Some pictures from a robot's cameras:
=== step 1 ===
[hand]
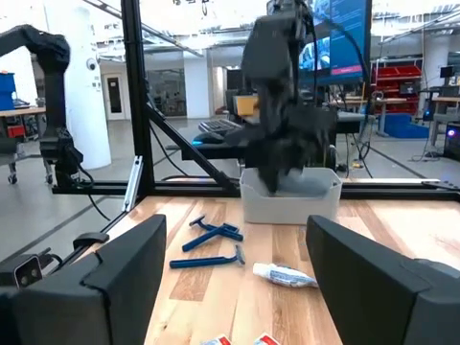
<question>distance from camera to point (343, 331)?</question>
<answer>8.5cm</answer>
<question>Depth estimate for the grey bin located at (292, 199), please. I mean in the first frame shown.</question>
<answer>57.9cm</answer>
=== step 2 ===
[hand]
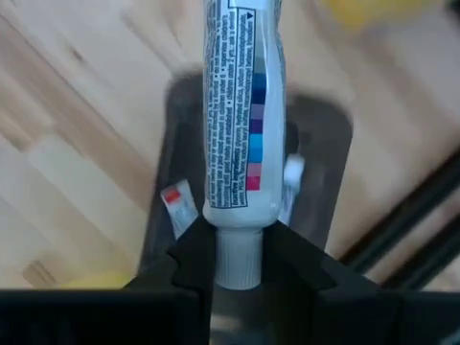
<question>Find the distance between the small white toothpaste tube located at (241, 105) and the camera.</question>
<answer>8.2cm</answer>
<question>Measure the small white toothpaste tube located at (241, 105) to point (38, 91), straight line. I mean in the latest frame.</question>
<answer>27.1cm</answer>
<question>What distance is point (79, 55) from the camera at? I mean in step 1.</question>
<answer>394.9cm</answer>
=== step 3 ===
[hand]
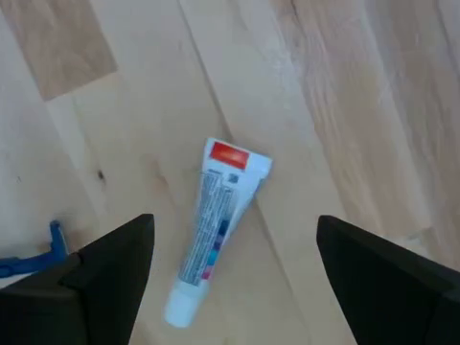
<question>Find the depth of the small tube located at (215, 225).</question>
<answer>16.0cm</answer>
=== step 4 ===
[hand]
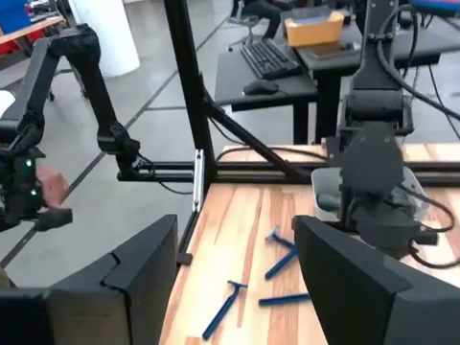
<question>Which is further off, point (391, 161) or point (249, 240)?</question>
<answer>Point (249, 240)</answer>
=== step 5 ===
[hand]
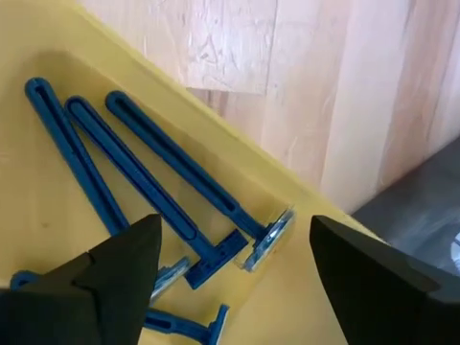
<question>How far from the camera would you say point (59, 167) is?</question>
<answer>14.1cm</answer>
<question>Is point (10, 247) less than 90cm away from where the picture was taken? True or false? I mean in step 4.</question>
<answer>False</answer>
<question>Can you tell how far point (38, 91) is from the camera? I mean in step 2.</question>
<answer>27.5cm</answer>
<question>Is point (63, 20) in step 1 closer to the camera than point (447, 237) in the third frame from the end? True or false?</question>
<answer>False</answer>
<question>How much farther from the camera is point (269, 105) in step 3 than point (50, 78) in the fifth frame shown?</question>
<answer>3.8cm</answer>
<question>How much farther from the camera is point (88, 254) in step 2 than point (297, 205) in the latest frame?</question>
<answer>10.3cm</answer>
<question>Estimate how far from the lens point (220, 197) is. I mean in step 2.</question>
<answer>8.5cm</answer>
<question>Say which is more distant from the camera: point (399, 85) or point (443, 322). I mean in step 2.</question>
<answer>Point (399, 85)</answer>
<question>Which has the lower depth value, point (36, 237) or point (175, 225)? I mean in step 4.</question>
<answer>Point (175, 225)</answer>
